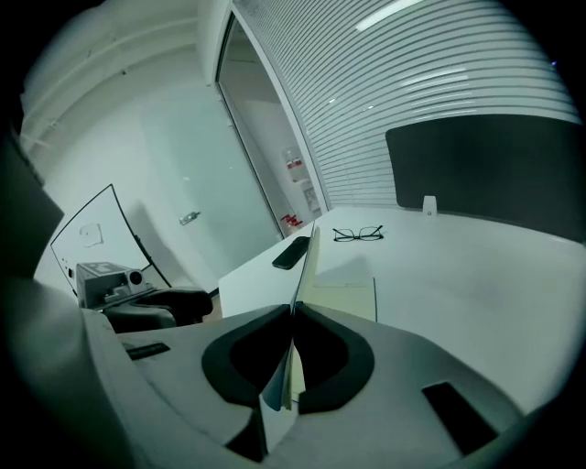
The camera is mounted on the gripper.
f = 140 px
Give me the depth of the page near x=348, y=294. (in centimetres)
About 21.5 centimetres from the camera.
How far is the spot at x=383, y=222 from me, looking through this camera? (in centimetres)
About 37.1 centimetres.
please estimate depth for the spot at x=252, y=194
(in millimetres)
It's roughly 1406 millimetres from the lens.
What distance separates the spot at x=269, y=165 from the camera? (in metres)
About 1.678 metres.
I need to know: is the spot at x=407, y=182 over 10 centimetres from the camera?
yes
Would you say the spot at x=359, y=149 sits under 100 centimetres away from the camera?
yes
